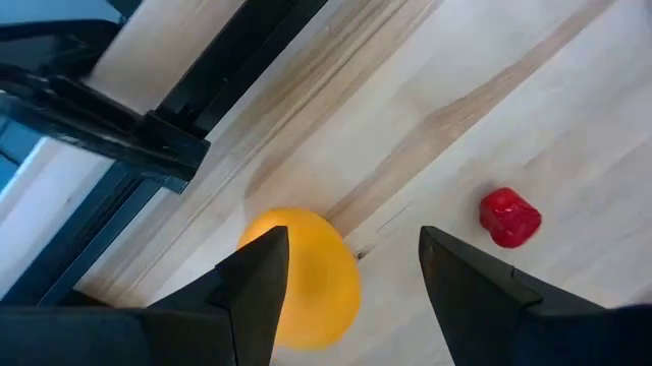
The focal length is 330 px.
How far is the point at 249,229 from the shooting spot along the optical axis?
6.30 inches

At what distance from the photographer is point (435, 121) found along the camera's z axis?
0.15m

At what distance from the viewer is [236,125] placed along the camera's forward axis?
0.14m

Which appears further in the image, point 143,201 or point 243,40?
point 143,201

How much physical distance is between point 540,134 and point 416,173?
0.219ft

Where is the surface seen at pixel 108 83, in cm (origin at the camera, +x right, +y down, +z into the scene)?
(-8.5, -4.0, 12.7)

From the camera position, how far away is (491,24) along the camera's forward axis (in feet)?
0.45

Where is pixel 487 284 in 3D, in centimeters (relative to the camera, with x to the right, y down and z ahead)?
(3.3, 2.1, 6.9)

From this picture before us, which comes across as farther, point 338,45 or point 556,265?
point 556,265

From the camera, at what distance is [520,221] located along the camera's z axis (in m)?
0.17

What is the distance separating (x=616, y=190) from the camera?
193 millimetres

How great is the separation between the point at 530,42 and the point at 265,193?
13.8cm

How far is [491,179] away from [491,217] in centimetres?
2.0

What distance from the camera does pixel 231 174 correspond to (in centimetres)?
15.3

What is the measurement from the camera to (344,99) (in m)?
0.14

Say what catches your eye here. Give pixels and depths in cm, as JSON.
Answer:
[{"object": "fruit", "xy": [305, 275], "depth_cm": 14.2}, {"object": "small red berry", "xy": [509, 216], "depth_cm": 16.7}]

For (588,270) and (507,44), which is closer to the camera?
(507,44)

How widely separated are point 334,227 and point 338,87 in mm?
72
